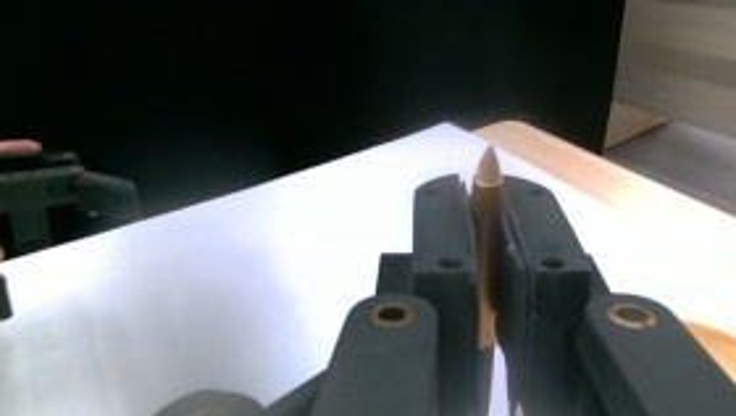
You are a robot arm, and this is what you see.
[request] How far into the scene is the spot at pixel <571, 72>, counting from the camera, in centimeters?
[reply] In camera coordinates, the spot at pixel <571, 72> has a depth of 130.4 centimetres.
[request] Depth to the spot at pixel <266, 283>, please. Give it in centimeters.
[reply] The spot at pixel <266, 283> has a depth from the camera of 47.1 centimetres.
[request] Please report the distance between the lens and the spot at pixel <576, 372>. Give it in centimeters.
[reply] From the viewpoint of this photo, the spot at pixel <576, 372> is 7.7 centimetres away.
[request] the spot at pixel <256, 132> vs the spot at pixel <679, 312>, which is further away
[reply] Between the spot at pixel <256, 132> and the spot at pixel <679, 312>, the one lying at greater depth is the spot at pixel <256, 132>.
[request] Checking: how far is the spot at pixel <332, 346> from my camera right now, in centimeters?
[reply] From the lens, the spot at pixel <332, 346> is about 40.0 centimetres away.
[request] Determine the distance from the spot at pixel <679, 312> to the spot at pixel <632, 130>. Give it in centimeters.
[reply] Measured point to point, the spot at pixel <679, 312> and the spot at pixel <632, 130> are 178.9 centimetres apart.
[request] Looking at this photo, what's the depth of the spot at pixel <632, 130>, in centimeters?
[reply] The range from the camera to the spot at pixel <632, 130> is 196.2 centimetres.
